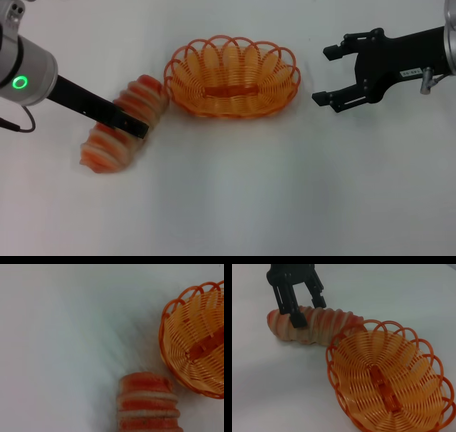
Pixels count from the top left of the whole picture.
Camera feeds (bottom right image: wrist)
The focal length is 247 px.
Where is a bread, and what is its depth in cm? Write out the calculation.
Location: (335, 324)
Edge pixels: (312, 343), (316, 308)
Size in the image = sqrt((316 - 312)^2 + (343 - 308)^2) = 35 px
Physical size ≈ 5.3 cm
Distance = focal length * physical size / size in the image = 247 * 5.3 / 35 = 37.4 cm
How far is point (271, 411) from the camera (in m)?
0.28
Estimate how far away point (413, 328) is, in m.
0.40
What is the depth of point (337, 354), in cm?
30.8
